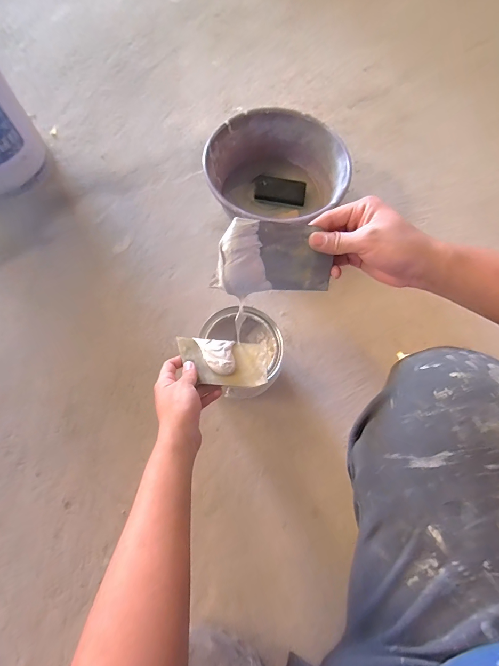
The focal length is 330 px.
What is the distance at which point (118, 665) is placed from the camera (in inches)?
8.84

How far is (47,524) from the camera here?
2.044 feet

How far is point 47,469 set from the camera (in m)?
0.658

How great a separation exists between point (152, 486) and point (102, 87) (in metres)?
1.196

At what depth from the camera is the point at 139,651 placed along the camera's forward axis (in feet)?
0.768

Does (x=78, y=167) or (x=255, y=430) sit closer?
(x=255, y=430)

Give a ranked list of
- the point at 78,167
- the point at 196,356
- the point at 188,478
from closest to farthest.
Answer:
the point at 188,478 → the point at 196,356 → the point at 78,167

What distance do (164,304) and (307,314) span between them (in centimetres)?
34.7

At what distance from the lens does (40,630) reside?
56.7 cm

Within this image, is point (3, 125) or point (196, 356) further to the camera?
point (3, 125)

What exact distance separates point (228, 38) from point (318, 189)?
0.701 meters

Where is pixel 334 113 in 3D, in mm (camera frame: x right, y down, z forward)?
(272, -699, 1043)

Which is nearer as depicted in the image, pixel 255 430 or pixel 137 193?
pixel 255 430

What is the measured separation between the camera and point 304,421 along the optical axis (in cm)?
72.5

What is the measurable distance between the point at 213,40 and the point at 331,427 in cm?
130.0

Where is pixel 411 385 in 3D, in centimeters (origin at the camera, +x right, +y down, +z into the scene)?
(15.8, 5.1, 31.8)

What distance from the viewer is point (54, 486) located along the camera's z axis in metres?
0.646

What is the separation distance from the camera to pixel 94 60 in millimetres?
1053

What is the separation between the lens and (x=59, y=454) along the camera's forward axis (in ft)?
2.180

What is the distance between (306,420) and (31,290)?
2.333 ft

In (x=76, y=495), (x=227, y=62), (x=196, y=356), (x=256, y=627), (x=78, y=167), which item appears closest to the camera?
(x=196, y=356)

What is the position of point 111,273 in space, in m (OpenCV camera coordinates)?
(-0.345, -0.148, 0.814)

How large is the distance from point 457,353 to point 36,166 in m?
1.020
